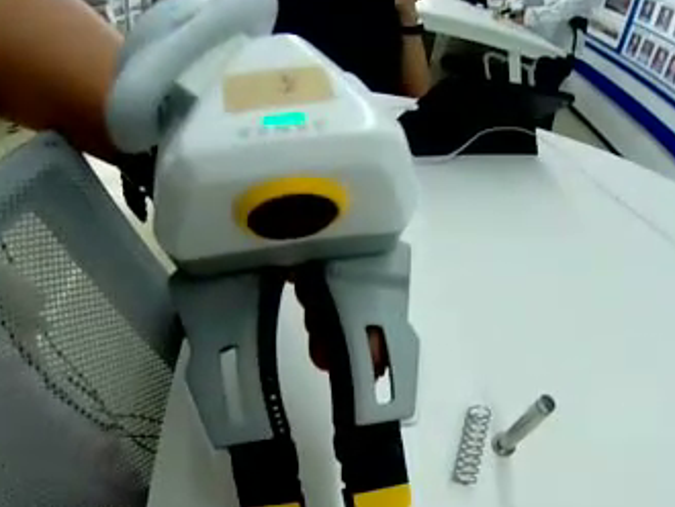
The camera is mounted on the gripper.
<question>Give me the depth of the pin @ <524, 426>. Give it in cm. No need to be exact.</question>
<answer>22 centimeters</answer>
<question>Give me the depth of point <170, 111>. Give it in cm. No need to be exact.</question>
<answer>11 centimeters</answer>
<question>Give me the depth of point <123, 80>. Give it in cm. No need to be exact.</question>
<answer>10 centimeters</answer>
<question>Give me the depth of point <279, 262>. Give it in cm. No need to be exact.</question>
<answer>14 centimeters</answer>
<question>Give me the depth of point <645, 78>. Give it in cm. No need to be exact.</question>
<answer>244 centimeters</answer>
<question>Give me the depth of point <70, 270>. Give it in cm. No need to be exact.</question>
<answer>23 centimeters</answer>
<question>Quick one: depth of point <344, 477>? Give it in cm. No need to be exact.</question>
<answer>13 centimeters</answer>
